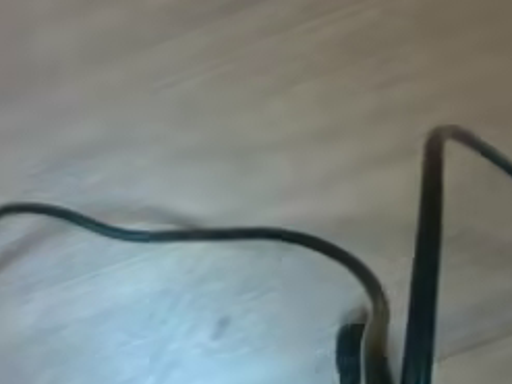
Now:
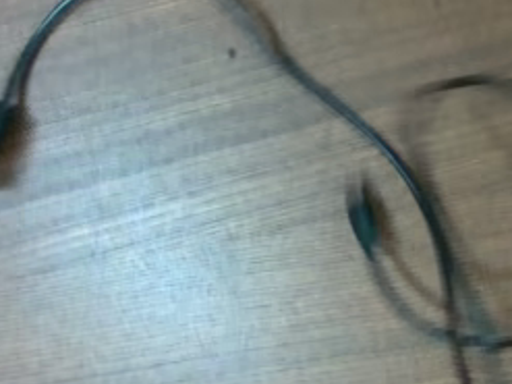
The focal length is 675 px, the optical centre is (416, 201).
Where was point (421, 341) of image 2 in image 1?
out of view
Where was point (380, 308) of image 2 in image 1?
out of view
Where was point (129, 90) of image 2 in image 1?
[92, 376]
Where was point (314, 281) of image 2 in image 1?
out of view
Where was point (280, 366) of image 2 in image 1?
out of view
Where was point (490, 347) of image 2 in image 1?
out of view
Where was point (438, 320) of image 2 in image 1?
out of view
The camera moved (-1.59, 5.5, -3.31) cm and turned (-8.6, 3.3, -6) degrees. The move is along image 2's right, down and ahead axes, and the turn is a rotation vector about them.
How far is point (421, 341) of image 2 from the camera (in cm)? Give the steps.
Same point in image 1: out of view, so can't triangulate
Depth by eye ≈ 24.9 cm
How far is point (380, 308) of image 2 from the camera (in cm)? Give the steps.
Same point in image 1: out of view, so can't triangulate
Depth by eye ≈ 25.0 cm
